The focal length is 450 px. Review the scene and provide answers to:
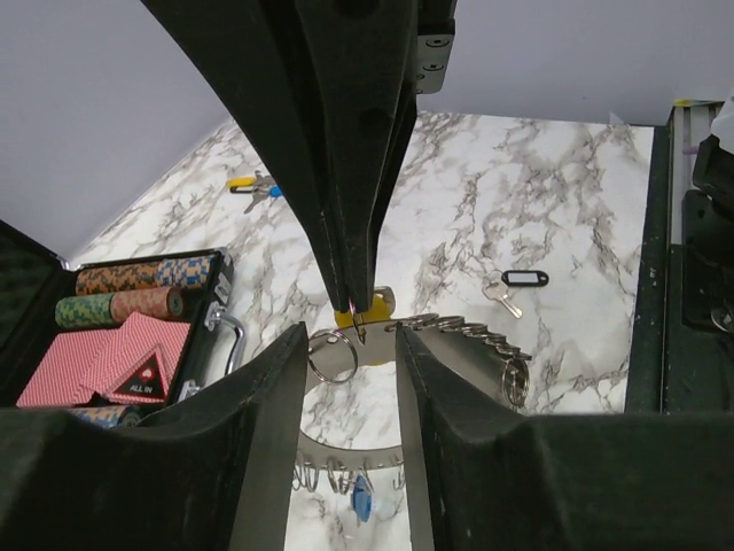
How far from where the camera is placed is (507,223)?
21.26 inches

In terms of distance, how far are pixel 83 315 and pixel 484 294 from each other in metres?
0.441

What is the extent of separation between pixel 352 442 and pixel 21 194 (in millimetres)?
534

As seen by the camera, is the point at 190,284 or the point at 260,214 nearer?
the point at 190,284

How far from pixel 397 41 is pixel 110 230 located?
2.316 feet

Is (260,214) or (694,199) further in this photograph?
(260,214)

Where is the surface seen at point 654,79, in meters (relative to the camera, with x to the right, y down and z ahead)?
(0.403, -0.285, 0.629)

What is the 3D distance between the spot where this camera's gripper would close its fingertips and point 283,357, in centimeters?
4.0

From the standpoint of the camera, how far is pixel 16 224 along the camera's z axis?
1.885 feet

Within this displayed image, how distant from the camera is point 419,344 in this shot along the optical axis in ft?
0.414

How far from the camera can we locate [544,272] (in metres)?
0.477

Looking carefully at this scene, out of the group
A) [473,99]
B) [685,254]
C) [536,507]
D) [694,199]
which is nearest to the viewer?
[536,507]

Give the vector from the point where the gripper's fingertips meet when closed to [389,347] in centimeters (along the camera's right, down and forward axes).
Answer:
(1.4, 0.7, 2.4)

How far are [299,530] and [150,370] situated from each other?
22.0 cm

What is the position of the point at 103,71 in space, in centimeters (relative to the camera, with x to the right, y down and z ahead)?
(-37.9, -29.8, 63.2)

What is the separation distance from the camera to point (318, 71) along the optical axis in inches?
3.69

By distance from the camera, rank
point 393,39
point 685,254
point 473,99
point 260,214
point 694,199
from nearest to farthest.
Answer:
point 393,39
point 685,254
point 694,199
point 260,214
point 473,99

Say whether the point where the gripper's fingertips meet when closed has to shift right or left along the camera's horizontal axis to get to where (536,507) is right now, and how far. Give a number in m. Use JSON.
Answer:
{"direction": "right", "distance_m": 0.018}

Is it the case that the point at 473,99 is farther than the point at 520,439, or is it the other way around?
the point at 473,99

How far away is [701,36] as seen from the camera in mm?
574

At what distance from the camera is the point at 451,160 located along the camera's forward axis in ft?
2.117

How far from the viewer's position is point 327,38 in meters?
0.086

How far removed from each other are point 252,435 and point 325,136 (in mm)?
75

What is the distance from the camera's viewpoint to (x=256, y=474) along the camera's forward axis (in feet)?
0.257

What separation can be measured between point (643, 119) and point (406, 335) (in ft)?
2.367

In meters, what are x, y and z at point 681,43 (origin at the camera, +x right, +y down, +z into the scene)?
(0.412, -0.314, 0.587)

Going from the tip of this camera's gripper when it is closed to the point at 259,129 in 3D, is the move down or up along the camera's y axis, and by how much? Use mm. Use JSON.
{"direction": "up", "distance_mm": 56}
